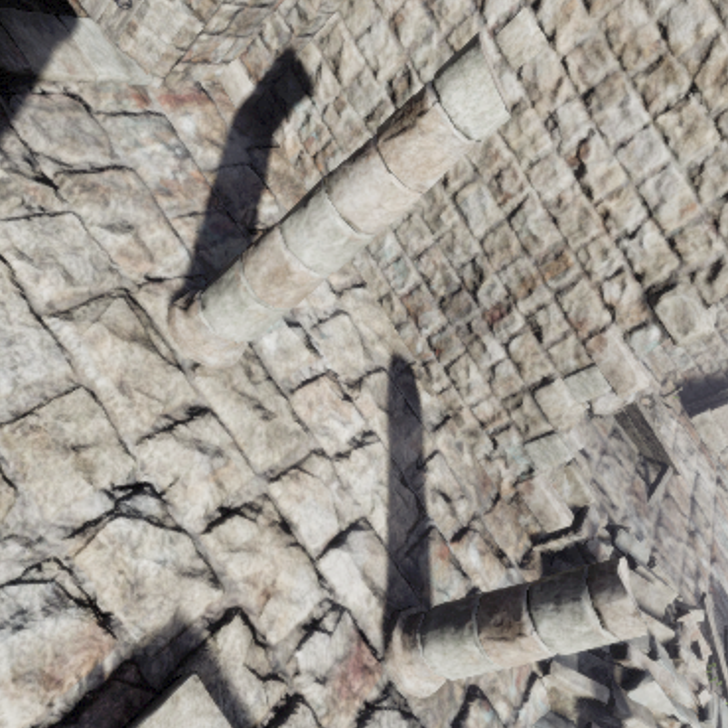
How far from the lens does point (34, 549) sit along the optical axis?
4.03 metres

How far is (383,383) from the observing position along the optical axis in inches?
287

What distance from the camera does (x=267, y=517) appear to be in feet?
17.4

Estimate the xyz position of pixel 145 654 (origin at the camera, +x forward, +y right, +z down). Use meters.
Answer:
(4.16, -1.42, 1.89)

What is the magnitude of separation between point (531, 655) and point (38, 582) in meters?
3.49

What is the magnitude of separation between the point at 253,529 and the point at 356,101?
190 inches

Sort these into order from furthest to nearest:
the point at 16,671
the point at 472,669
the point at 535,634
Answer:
the point at 472,669, the point at 535,634, the point at 16,671

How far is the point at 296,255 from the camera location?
4.66m

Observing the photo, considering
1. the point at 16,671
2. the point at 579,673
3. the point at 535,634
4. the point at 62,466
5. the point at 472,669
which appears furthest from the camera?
the point at 579,673

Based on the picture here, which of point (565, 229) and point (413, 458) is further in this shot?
point (413, 458)

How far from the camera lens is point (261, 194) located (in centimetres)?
727

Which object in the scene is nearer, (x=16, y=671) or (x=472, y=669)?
(x=16, y=671)

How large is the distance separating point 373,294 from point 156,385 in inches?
136

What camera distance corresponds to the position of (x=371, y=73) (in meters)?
6.96

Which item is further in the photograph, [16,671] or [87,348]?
[87,348]

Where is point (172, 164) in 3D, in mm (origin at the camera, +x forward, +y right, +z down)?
(6459, -1922, -2013)

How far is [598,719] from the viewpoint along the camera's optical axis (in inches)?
269

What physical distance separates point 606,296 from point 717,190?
1.41m

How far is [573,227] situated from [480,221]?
1.01m

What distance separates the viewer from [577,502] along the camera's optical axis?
793 cm

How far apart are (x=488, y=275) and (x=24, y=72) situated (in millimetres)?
4844

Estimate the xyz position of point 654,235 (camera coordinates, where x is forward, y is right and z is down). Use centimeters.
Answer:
(608, 284, -125)

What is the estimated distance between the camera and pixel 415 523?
21.6ft
